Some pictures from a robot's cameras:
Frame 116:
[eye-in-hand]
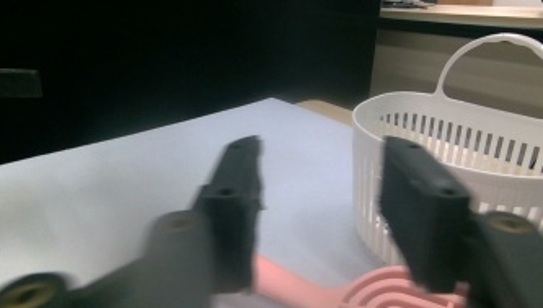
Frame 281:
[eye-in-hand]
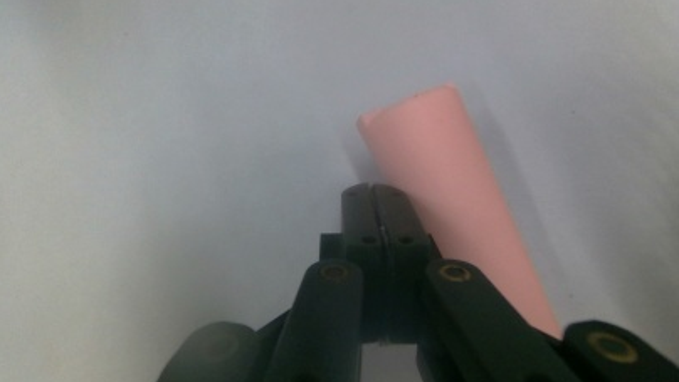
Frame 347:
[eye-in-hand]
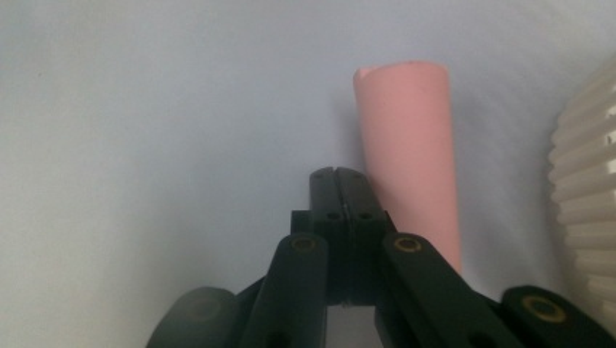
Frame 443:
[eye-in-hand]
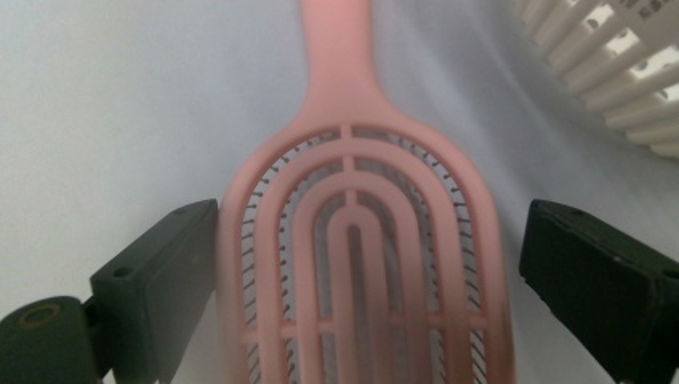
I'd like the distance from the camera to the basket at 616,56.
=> 8.0 cm
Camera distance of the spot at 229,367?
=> 7.2 cm
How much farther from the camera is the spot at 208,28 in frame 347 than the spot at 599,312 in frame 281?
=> 3.6 cm
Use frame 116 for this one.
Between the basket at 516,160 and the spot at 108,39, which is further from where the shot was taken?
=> the spot at 108,39
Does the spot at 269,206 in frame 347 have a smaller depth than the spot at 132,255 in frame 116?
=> yes
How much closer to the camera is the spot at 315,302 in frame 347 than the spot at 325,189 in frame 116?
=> 30.5 cm
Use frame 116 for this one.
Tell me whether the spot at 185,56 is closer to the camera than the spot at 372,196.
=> no
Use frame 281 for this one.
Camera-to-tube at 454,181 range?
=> 8.1 cm
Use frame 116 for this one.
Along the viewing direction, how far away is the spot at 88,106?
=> 123.4 cm
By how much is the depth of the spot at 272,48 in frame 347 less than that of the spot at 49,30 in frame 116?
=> 94.5 cm
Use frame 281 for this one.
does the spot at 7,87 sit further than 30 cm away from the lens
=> no
